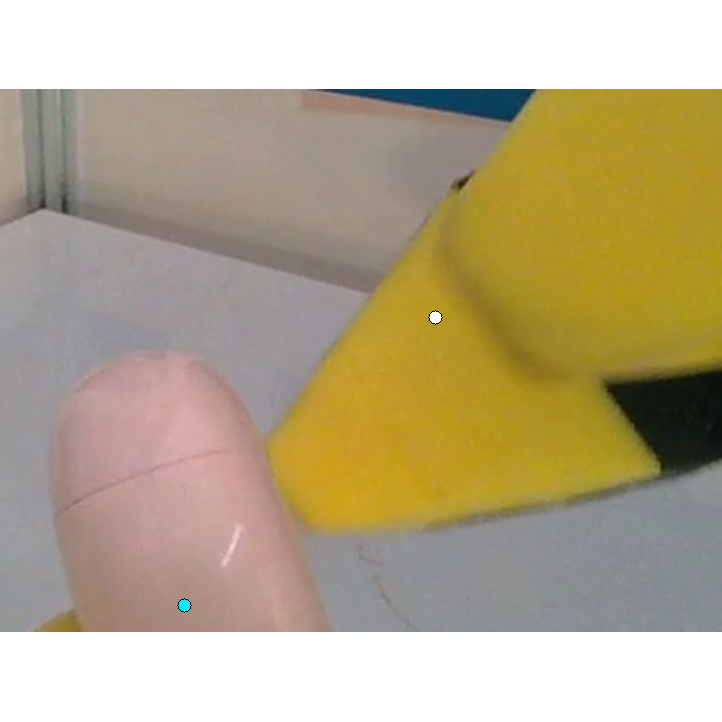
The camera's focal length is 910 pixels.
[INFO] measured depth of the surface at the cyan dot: 69 mm.
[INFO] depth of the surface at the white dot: 78 mm.
